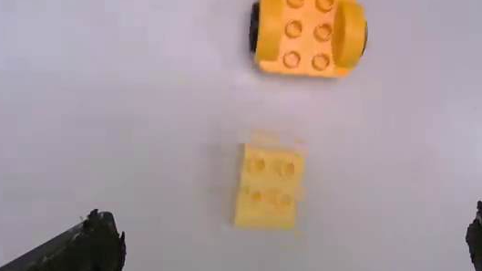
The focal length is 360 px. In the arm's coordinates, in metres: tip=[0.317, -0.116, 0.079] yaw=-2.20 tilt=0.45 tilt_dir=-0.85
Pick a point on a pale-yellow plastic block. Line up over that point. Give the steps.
Pale-yellow plastic block: pixel (271, 182)
Going straight down, the gripper lands at: (270, 165)
Error right in the image ≈ 0.000 m
Error up in the image ≈ -0.009 m
Image right, in the arm's axes = (cos(yaw), sin(yaw)) = (cos(-2.20), sin(-2.20)) = (-0.589, -0.808)
Image up, in the arm's axes = (-sin(yaw), cos(yaw)) = (0.808, -0.589)
Move = error right × image right + error up × image up = 0.000 × (-0.589, -0.808) + (-0.009) × (0.808, -0.589) = (-0.007, 0.005) m
Target = tip + move = (0.317, -0.116) + (-0.007, 0.005) = (0.310, -0.111) m
Distance to move = √((-0.007)² + 0.005²) = 0.009 m
Already lined up (within 0.02 m)? 0.009 < 0.02, so yes
